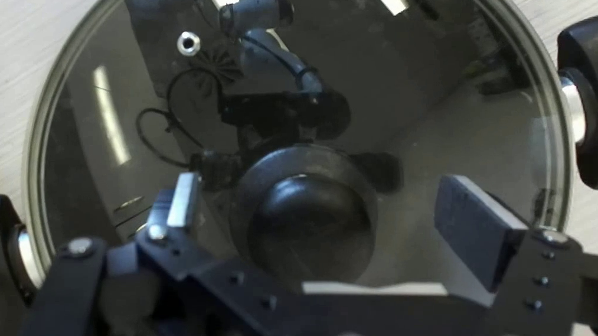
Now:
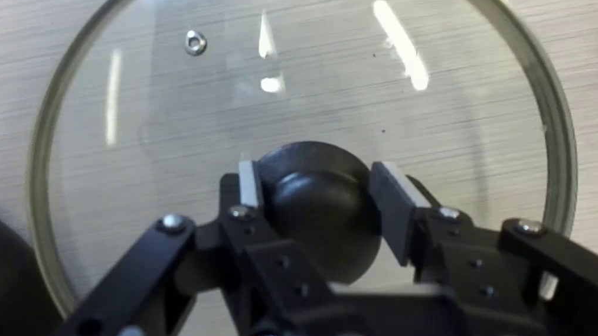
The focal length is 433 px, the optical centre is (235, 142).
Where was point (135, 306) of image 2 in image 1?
on the gripper
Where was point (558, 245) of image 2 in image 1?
on the gripper
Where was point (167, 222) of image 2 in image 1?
on the gripper
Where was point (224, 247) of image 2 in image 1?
on the gripper
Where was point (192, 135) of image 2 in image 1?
out of view
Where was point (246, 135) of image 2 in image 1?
out of view
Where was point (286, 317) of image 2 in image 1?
on the gripper
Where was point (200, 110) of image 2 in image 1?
out of view
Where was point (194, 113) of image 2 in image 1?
out of view
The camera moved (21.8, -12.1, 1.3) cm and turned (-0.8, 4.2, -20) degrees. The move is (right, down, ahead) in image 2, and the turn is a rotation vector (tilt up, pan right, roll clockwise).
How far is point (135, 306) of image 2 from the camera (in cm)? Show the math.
In image 1: it moves with the camera, so can't triangulate
Depth by eye ~ 8.9 cm
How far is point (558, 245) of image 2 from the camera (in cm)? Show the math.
In image 1: it moves with the camera, so can't triangulate
Depth by eye ~ 11.2 cm
